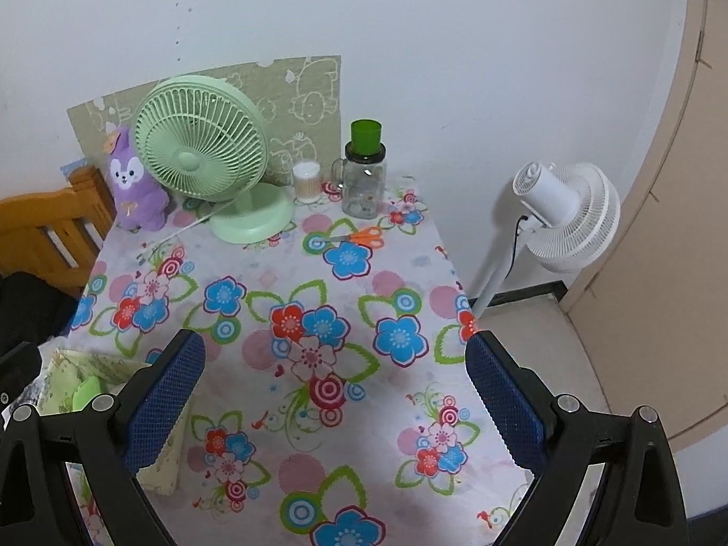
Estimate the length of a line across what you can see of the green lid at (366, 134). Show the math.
Physical size ≈ 6.4 cm
Opposite edges: (366, 119), (366, 156)
Apparent size = 156 − 119 = 37 px
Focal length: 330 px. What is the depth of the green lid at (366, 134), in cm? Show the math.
Depth = focal length × physical size ÷ apparent size = 330 × 6.4 ÷ 37 = 57.1 cm
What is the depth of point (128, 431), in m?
0.059
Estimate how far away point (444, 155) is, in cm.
72.6
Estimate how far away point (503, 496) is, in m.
0.277
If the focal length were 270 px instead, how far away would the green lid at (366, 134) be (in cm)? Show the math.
Depth = focal length × physical size ÷ apparent size = 270 × 6.4 ÷ 37 = 46.7 cm
